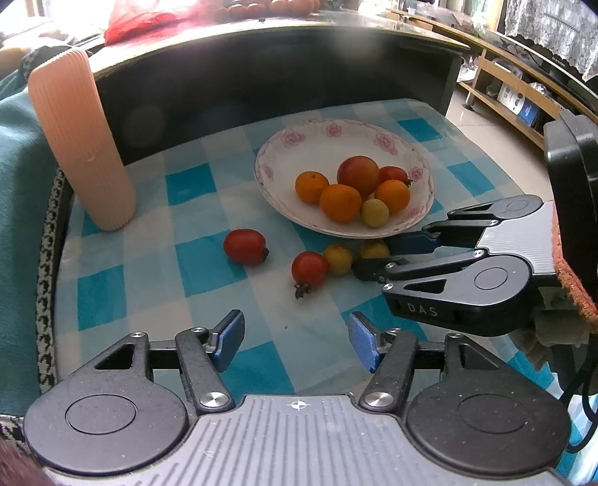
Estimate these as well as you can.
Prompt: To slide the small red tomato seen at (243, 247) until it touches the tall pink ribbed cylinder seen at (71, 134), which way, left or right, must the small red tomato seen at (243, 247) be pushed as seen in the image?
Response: left

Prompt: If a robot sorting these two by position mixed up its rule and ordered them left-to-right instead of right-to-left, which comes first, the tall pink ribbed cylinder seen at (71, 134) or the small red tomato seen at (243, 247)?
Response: the tall pink ribbed cylinder

